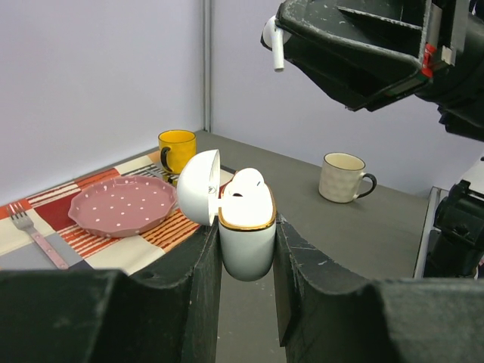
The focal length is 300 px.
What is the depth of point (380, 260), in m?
0.503
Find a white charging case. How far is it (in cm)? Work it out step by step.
Pixel: (244, 208)
Edges: (193, 156), (272, 260)
Size in the image = sqrt((272 - 193)^2 + (260 - 156)^2) = 131 px
Physical size ≈ 5.2 cm
Depth = focal length * physical size / size in the image = 300 * 5.2 / 131 = 11.9 cm
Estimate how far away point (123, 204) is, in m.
0.583
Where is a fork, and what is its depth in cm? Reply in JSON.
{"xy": [19, 217], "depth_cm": 53.3}
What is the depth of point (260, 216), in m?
0.108
